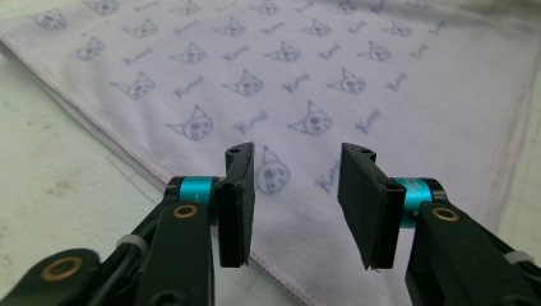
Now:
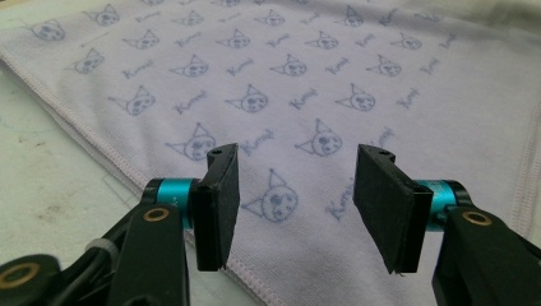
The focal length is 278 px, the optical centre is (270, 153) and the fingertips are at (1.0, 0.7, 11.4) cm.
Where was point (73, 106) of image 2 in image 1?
[77, 91]
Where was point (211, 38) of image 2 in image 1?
[207, 27]
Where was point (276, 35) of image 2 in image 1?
[271, 23]
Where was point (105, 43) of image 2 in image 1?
[105, 32]
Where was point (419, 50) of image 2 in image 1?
[408, 36]
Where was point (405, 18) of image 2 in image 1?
[396, 6]
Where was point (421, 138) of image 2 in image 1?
[407, 118]
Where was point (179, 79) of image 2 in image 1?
[177, 65]
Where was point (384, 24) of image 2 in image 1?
[376, 12]
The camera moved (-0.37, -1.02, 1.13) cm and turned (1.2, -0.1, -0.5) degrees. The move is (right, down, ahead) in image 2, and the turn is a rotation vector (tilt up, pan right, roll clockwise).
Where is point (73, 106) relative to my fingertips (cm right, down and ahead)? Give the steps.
Same point in image 1: (77, 91)
Lens distortion: small
Without the rotation = (77, 91) rotated by (-1.2, 0.1, 0.5) degrees = (79, 95)
Disparity in y = 95 - 106 = -11 px
Pixels from centre = 95 - 153 = -58 px
Depth = (focal length × move down - pixels from centre × move ahead) / disparity = (278 × (-1.02) - (-58) × 1.13) / (-11) = (-283.56 - (-65.54)) / (-11) = -218.02 / (-11) = 19.8 cm
Right of the camera ≈ -14.2 cm
Down from the camera ≈ -3.4 cm
Offset = (right, down, depth) - fingertips = (-14.2, -3.4, 19.8) - (1.0, 0.7, 11.4) = (-15.2, -4.1, 8.4) cm
Between the fingers? no
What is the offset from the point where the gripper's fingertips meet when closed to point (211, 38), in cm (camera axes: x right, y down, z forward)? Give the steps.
Same point in image 1: (207, 27)
Lens distortion: small
Without the rotation = (207, 27) rotated by (-1.2, 0.1, 0.5) degrees = (209, 33)
Disparity in y = 33 - 38 = -5 px, too small to triangulate
Estimated depth ≈ 26.1 cm
Right of the camera = (x - centre x) × depth / focal length = (211 - 270) × 26.1 / 278 = -5.5 cm
Down from the camera = (y - centre y) × depth / focal length = (38 - 153) × 26.1 / 278 = -10.8 cm
Offset = (right, down, depth) - fingertips = (-5.5, -10.8, 26.1) - (1.0, 0.7, 11.4) = (-6.5, -11.5, 14.7) cm
Between the fingers? no
